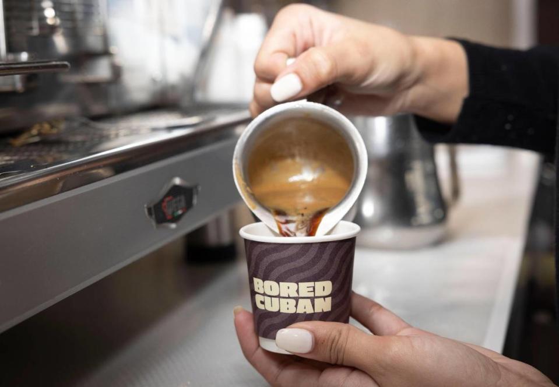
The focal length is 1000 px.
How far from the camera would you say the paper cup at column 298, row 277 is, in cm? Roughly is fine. 50 centimetres.
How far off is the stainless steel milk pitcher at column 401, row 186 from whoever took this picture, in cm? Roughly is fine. 81 centimetres.
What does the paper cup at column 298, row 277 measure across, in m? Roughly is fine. 0.06 metres.
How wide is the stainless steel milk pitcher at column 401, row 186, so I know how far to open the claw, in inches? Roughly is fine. 4 inches.
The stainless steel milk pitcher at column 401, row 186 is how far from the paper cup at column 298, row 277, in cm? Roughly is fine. 33 centimetres.
